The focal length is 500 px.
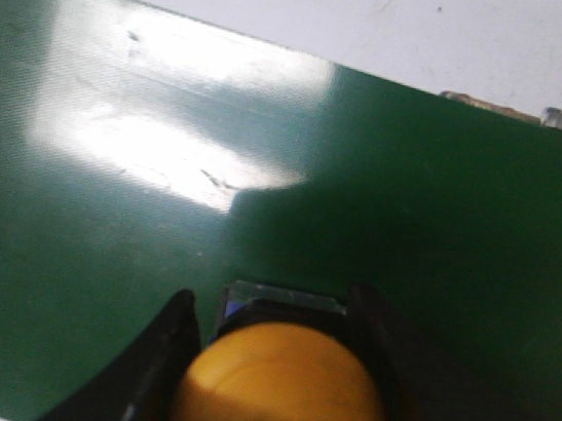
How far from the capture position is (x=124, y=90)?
167mm

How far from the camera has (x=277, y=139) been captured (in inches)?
6.57

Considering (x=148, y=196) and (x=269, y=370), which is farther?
(x=148, y=196)

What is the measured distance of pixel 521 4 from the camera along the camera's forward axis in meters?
0.237

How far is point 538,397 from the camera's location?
168 millimetres

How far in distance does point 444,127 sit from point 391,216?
0.109 feet

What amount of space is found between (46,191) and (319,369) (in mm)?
123

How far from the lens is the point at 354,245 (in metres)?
0.168

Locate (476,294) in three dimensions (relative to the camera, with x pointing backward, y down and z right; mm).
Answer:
(-167, 27, 63)

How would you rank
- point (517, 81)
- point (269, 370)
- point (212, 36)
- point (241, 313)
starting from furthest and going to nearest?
point (517, 81) > point (212, 36) > point (241, 313) > point (269, 370)

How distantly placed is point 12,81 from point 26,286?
0.226ft

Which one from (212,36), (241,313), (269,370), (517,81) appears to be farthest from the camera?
(517,81)

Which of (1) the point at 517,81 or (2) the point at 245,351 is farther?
(1) the point at 517,81

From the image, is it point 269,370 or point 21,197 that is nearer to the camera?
point 269,370

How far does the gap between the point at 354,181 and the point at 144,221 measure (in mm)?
71

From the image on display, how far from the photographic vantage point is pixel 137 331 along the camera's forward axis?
169 mm

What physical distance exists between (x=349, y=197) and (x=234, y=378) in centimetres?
9.5

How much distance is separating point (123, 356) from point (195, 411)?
0.015m

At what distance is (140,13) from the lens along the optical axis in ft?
0.545

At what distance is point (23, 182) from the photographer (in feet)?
0.552

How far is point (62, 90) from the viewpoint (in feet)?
0.549

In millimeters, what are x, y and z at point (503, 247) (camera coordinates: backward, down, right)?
(-167, 12, 72)

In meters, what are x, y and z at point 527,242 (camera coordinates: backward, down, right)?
(-0.167, 0.010, 0.079)
